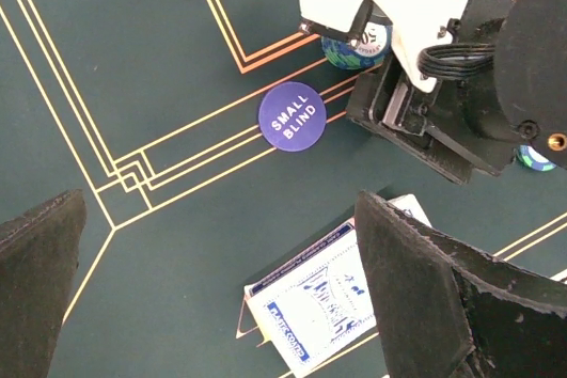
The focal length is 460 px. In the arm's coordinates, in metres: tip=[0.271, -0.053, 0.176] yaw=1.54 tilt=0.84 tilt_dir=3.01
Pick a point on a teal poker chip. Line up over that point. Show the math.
Teal poker chip: at (361, 60)
Where the gripper would land: (202, 160)
Gap right in the image ~ 0.102 m
Gap up in the image ~ 0.066 m
Image right, in the arm's axes = (cos(yaw), sin(yaw)) = (cos(1.54), sin(1.54)) = (0.031, 1.000)
Image up, in the arm's axes = (-sin(yaw), cos(yaw)) = (-1.000, 0.031)
Move = gap right * image right + gap up * image up = 0.102 * (0.031, 1.000) + 0.066 * (-1.000, 0.031) = (-0.063, 0.104) m
Target = tip + move = (0.271, -0.053) + (-0.063, 0.104) = (0.208, 0.051) m
Distance to move = sqrt((-0.063)**2 + 0.104**2) = 0.122 m
Lined up before moving (within 0.02 m)? 0.122 >= 0.02, so no
